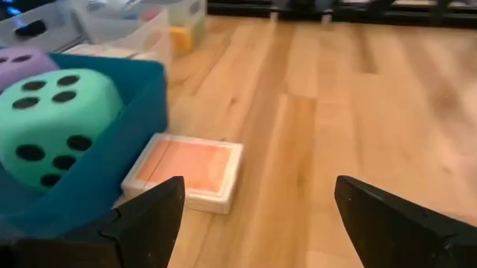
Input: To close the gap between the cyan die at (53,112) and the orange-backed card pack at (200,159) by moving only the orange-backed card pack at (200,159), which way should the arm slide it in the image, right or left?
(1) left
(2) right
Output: 1
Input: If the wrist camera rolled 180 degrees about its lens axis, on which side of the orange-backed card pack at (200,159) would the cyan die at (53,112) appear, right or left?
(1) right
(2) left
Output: 1
